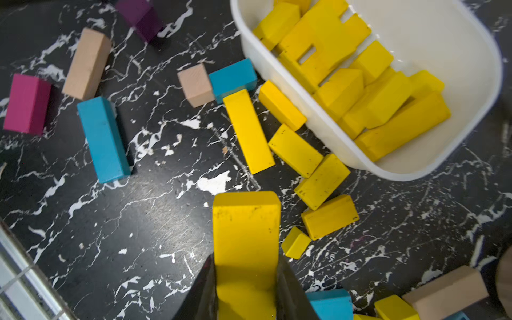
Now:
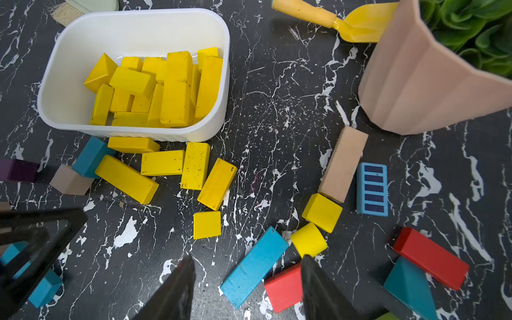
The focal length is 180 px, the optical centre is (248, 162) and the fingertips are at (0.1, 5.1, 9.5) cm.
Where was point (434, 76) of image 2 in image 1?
out of view
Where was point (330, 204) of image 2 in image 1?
out of view
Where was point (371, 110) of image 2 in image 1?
out of view
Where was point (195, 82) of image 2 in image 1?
[400, 105]
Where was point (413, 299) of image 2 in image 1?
out of view
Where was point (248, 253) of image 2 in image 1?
[313, 296]
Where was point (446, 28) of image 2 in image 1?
out of view
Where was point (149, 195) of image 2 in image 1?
[261, 170]
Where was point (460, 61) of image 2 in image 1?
out of view
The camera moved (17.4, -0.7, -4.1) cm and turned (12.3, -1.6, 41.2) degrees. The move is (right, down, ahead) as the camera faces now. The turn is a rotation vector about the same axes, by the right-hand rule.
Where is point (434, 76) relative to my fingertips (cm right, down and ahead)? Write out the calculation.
Same point in image 1: out of view, so can't triangulate
Depth by eye ≈ 14.2 cm
Right of the camera ≈ 14.8 cm
Down from the camera ≈ -6.4 cm
From the fingertips = (right, down, depth) - fingertips = (14.8, -6.4, 14.2) - (0.1, 5.1, 9.5) = (14.7, -11.5, 4.7) cm
Would the fingertips close on that exact spot? no
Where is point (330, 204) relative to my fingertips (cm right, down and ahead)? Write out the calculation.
Same point in image 1: out of view, so can't triangulate
Depth by eye ≈ 20.1 cm
Right of the camera ≈ 9.2 cm
Down from the camera ≈ 4.5 cm
From the fingertips = (right, down, depth) - fingertips = (9.2, 4.5, 20.1) - (0.1, 5.1, 9.5) = (9.1, -0.6, 10.6) cm
Would the fingertips close on that exact spot? no
